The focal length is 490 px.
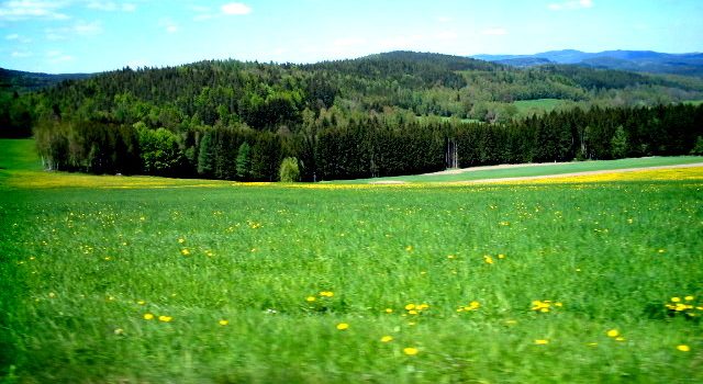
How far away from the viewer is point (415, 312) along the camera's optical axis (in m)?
7.11

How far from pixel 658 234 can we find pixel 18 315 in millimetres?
13326

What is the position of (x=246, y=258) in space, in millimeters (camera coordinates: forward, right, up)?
(10883, -2326, -1474)

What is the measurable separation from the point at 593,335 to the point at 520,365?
1.50 m

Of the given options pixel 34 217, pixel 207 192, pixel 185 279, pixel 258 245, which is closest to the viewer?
pixel 185 279

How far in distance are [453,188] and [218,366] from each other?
4145 centimetres

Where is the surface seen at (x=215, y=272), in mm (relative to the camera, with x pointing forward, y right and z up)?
(9695, -2680, -1595)

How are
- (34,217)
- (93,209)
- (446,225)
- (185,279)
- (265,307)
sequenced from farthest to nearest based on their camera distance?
(93,209), (34,217), (446,225), (185,279), (265,307)

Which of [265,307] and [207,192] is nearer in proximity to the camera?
[265,307]

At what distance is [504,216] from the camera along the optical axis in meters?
17.3

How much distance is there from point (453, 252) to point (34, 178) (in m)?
74.0

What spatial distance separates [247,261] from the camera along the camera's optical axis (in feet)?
34.7

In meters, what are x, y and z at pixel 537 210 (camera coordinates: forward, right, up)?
(19.31, 7.33, -0.71)

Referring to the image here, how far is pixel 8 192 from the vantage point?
4575 cm

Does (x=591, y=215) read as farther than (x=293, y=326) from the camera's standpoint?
Yes

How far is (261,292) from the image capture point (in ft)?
26.8

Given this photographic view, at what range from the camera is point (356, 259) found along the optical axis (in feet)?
34.3

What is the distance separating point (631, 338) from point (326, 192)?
36432 millimetres

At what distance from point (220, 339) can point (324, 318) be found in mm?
1553

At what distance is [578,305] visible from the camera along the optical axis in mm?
7238

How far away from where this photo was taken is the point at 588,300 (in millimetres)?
7387

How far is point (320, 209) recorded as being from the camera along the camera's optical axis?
77.1ft

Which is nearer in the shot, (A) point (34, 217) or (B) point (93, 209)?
(A) point (34, 217)
